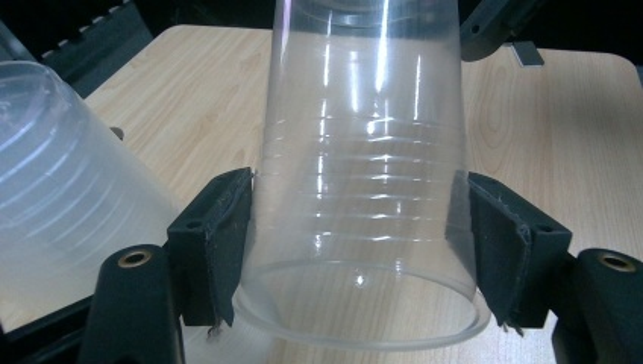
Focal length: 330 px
Out of the point at (103, 23) and the point at (244, 211), closest to the camera is the point at (244, 211).
The scene depth at the point at (536, 252) is 0.066 m.
A string stretched from the point at (536, 252) to the point at (596, 132) would measure 0.300 m.
How much farther the point at (516, 128) is than the point at (495, 290) from the camera: 0.220 m.
